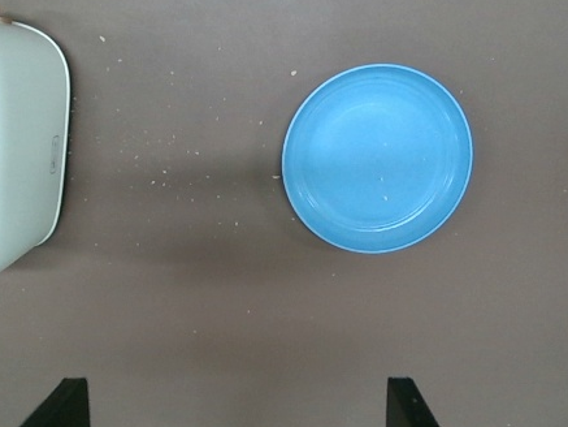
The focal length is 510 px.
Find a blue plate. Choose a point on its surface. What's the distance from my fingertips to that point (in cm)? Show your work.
Where the fingertips would meet: at (240, 387), depth ≈ 16.4 cm
Blue plate: at (378, 145), depth ≈ 53.5 cm
Ahead = object depth − fingertip depth = 53.5 − 16.4 = 37.1 cm
Right of the fingertips ≈ 12.4 cm
Down from the fingertips ≈ -11.7 cm
Straight-line distance = √(ahead² + right² + down²) = √(37.1² + 12.4² + (-11.7)²) = 40.8 cm
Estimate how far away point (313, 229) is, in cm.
54.1
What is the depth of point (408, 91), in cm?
51.8
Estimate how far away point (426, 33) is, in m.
0.514
